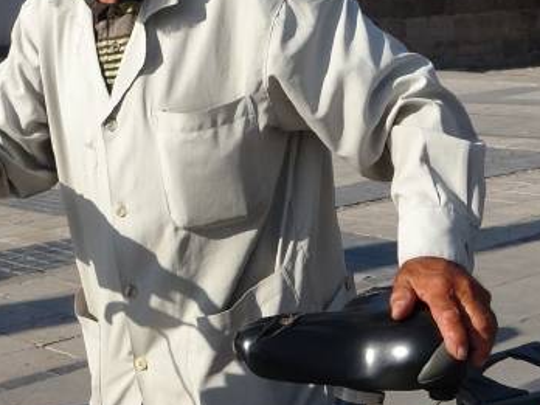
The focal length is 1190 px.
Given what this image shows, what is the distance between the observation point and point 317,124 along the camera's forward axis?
1889 mm

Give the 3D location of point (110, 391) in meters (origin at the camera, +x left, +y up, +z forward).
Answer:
(0.28, -0.33, 2.08)

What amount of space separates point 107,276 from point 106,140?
23 cm

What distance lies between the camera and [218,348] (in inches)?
77.1

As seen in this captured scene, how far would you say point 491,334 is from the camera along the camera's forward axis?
5.06 ft

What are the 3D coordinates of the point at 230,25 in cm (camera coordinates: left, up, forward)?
(7, 29, 194)

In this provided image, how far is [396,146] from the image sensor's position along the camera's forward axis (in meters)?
1.80

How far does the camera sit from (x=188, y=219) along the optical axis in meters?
1.94

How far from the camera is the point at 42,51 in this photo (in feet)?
7.13

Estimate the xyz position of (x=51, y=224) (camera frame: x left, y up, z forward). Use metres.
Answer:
(1.47, -0.15, 7.93)

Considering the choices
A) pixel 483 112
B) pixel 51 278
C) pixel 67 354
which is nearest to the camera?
pixel 67 354

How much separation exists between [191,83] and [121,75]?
129mm

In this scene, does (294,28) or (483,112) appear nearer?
(294,28)

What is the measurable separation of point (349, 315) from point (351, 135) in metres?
0.32

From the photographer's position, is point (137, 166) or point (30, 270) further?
point (30, 270)

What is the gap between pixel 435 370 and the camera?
4.97 feet

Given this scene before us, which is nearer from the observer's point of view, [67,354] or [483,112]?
[67,354]

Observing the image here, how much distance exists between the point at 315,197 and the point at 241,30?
0.31 metres

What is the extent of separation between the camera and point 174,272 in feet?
6.45

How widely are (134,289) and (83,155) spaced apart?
10.3 inches

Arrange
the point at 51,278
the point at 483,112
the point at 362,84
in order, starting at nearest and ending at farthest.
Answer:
the point at 362,84 < the point at 51,278 < the point at 483,112

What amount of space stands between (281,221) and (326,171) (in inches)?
5.1

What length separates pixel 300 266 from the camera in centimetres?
199
